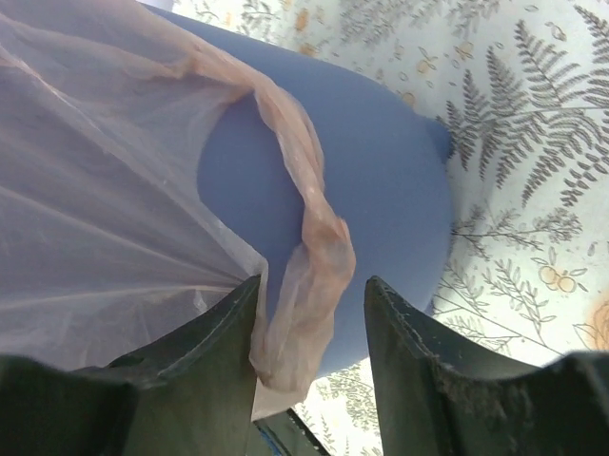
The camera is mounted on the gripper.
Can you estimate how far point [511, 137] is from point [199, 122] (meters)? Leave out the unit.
0.178
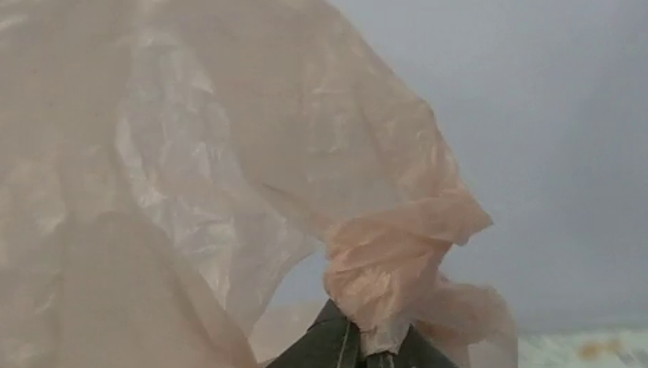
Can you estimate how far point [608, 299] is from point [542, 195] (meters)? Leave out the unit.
0.200
